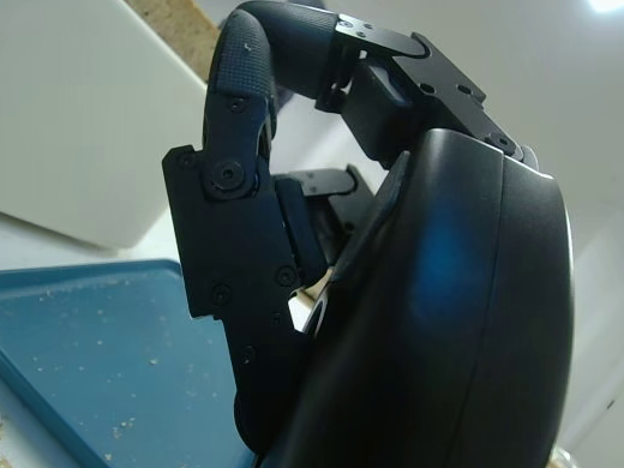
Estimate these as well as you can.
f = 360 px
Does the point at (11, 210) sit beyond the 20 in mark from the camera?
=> no
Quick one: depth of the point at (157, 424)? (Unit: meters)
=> about 0.190 m
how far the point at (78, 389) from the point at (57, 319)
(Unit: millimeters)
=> about 45 mm
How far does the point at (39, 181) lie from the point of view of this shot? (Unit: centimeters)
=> about 22.7 cm
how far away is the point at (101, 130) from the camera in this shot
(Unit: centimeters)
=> about 23.4 cm
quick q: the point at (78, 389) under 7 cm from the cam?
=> no
